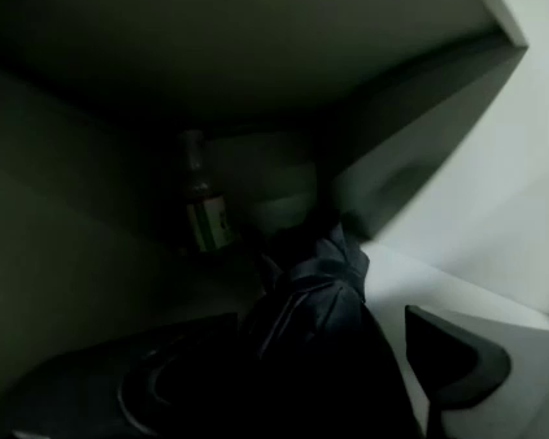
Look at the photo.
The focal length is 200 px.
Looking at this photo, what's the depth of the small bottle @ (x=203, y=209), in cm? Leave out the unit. 28.5
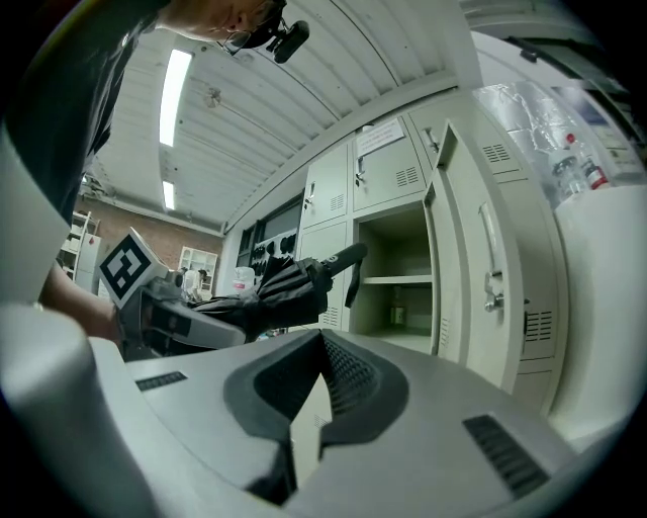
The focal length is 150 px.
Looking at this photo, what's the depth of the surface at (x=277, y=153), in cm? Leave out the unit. 193.1
